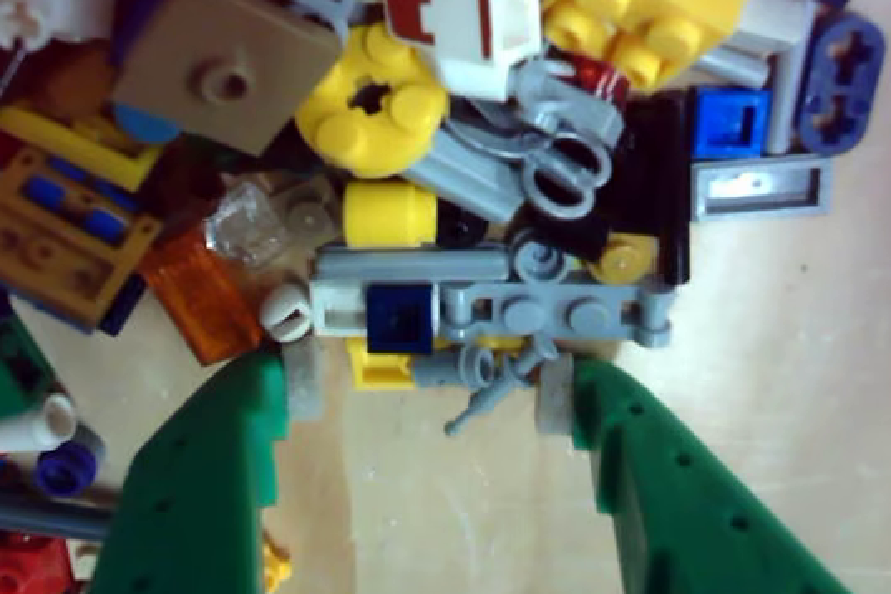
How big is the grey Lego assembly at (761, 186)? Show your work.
True span ≈ 2.1 cm
Endpoints: (693, 190), (832, 183)
Apparent span = √((832 - 693)² + (190 - 183)²) = 139 px
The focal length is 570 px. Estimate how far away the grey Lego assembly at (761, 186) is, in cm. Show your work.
Distance = focal length × true span / apparent span = 570 × 2.1 / 139 = 8.6 cm
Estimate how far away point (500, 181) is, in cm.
7.8
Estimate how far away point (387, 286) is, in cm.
8.7
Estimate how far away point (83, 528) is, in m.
0.10
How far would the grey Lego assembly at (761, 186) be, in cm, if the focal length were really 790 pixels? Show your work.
Distance = focal length × true span / apparent span = 790 × 2.1 / 139 = 11.9 cm
